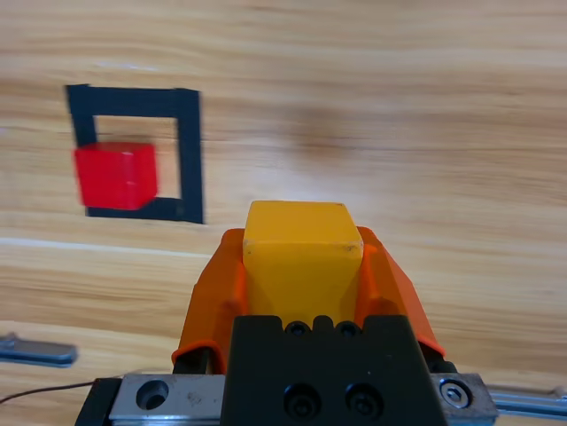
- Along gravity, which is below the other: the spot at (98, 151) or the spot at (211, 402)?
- The spot at (98, 151).
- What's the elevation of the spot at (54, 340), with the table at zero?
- 0.0 cm.
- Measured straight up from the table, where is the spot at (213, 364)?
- 18.7 cm.
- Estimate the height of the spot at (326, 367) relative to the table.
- 20.1 cm.
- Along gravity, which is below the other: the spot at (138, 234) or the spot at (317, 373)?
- The spot at (138, 234).
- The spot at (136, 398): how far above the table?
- 20.3 cm.
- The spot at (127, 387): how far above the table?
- 20.1 cm.
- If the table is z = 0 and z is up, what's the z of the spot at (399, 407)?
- 20.8 cm.
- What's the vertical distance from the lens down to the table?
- 25.6 cm.
